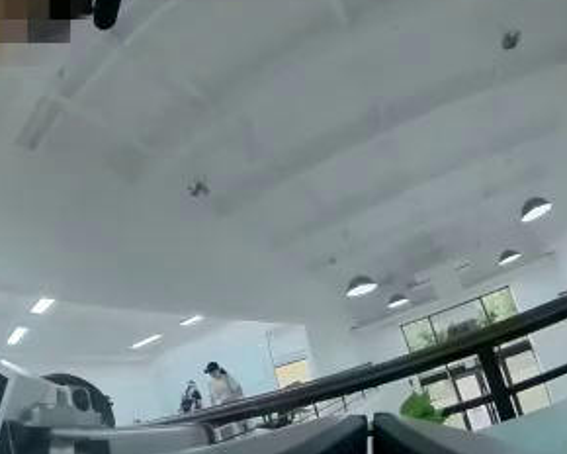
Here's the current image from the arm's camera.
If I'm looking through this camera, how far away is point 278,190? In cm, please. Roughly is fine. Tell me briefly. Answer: The estimated depth of point 278,190 from the camera is 433 cm.
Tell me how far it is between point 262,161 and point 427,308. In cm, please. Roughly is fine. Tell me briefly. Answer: The distance separating point 262,161 and point 427,308 is roughly 448 cm.
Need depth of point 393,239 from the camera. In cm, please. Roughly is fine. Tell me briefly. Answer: Point 393,239 has a depth from the camera of 590 cm.
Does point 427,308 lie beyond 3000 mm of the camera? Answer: yes
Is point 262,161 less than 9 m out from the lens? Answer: yes
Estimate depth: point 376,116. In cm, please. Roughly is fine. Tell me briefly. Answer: From where the picture was taken, point 376,116 is about 343 cm away.
